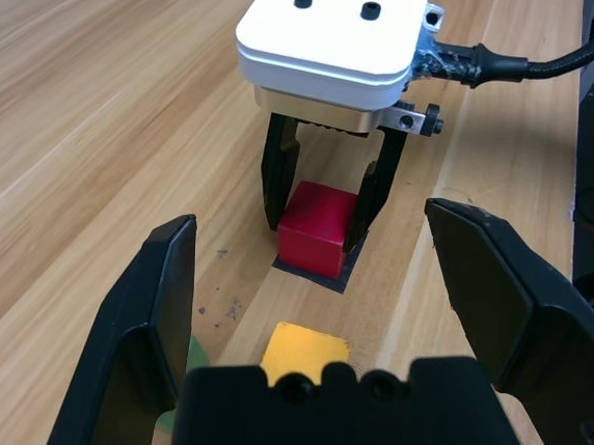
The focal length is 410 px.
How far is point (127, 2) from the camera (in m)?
0.519
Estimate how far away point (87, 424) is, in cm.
6.1
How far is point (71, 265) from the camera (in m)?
0.284
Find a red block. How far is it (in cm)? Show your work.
Location: (318, 226)
Edge pixels: (303, 269), (326, 186)
Size in the image = √((326 - 303)² + (269 - 186)²) = 86 px
True size ≈ 5.7 cm
Distance = focal length · true size / size in the image = 410 · 5.7 / 86 = 27.2 cm
